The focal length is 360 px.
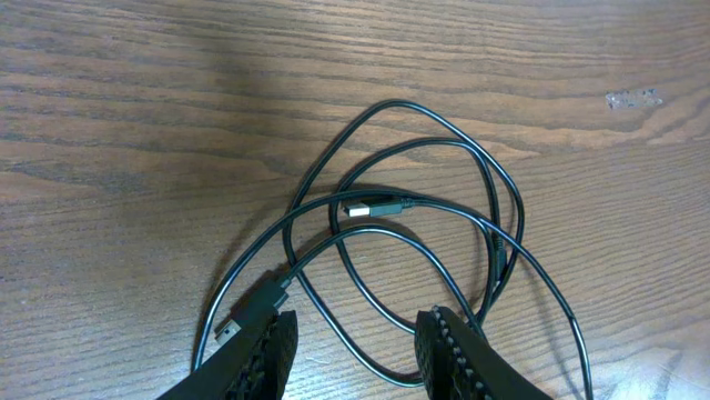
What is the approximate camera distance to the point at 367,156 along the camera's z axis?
22.8 cm

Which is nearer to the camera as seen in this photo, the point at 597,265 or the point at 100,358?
the point at 100,358

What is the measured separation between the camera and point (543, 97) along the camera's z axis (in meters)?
0.294

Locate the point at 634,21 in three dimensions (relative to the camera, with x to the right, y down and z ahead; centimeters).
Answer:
(27.8, -18.0, 35.9)

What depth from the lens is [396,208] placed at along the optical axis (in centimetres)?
21.4

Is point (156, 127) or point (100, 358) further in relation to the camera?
point (156, 127)

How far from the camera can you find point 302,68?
222 millimetres

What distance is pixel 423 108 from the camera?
0.803 ft

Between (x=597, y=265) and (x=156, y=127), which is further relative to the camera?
(x=597, y=265)

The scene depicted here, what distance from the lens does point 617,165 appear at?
12.33 inches

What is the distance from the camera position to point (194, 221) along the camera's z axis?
186mm

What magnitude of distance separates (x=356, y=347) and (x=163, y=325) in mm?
101

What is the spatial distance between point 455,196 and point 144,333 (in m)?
0.196

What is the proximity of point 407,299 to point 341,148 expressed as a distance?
0.101 m

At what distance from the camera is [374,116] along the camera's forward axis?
0.234 metres

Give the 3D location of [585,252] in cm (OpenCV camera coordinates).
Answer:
(17.9, 4.1, 28.2)

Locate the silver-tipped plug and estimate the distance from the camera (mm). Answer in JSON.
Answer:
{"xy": [372, 208], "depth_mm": 207}

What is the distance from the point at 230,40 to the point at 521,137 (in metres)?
0.217
